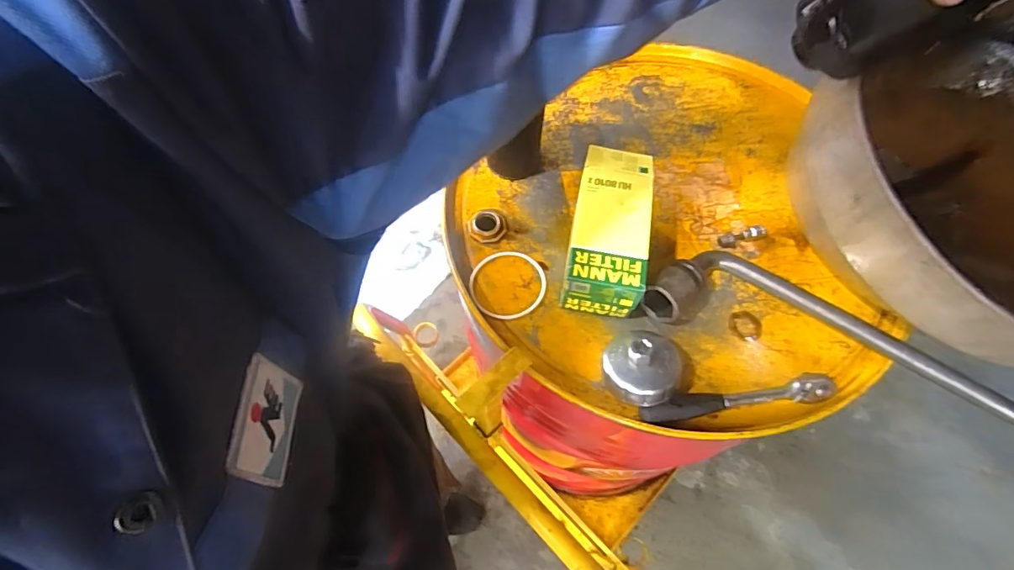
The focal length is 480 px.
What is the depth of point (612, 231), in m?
0.509
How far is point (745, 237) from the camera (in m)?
0.570
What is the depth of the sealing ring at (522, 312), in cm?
55.8
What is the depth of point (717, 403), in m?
0.470
